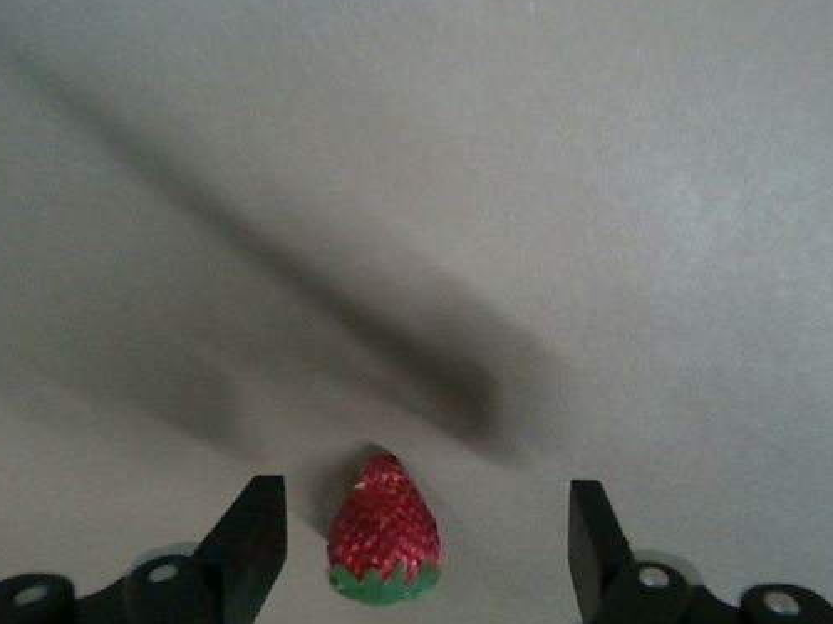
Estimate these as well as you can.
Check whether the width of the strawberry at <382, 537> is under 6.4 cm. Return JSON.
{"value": true}
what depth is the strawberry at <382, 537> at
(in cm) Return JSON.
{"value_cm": 16.4}
